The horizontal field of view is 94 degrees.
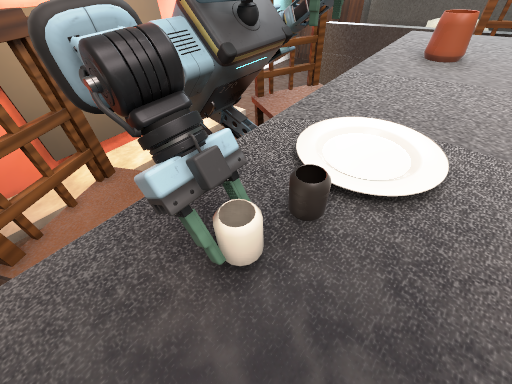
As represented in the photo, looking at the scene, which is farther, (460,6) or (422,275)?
(460,6)

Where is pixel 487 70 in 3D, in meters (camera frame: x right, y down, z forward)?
(0.750, -0.394, 0.778)

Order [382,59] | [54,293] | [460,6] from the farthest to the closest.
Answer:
[460,6]
[382,59]
[54,293]

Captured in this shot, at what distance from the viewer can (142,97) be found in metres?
0.223

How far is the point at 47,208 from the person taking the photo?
4.635 ft

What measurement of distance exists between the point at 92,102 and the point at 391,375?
1.371 ft

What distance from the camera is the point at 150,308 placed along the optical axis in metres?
0.266

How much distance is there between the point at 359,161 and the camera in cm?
44.0

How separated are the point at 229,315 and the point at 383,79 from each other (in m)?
0.824

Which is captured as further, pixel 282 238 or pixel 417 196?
pixel 417 196

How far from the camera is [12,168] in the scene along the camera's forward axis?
145.4cm

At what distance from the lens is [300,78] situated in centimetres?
306.8

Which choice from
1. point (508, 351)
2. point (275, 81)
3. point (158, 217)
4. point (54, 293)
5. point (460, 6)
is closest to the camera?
point (508, 351)

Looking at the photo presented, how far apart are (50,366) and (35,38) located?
31.7 centimetres

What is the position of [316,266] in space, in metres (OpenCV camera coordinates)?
(0.074, 0.091, 0.295)

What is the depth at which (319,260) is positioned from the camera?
11.83 inches

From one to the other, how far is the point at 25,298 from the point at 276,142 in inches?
17.80

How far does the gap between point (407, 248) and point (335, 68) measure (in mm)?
2476

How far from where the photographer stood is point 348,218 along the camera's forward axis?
34.8 cm

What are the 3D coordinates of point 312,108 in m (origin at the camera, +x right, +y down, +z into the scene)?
(0.148, -0.218, 0.627)

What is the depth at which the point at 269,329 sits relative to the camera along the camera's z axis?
0.804ft

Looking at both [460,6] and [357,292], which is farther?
[460,6]

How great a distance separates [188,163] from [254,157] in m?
0.249
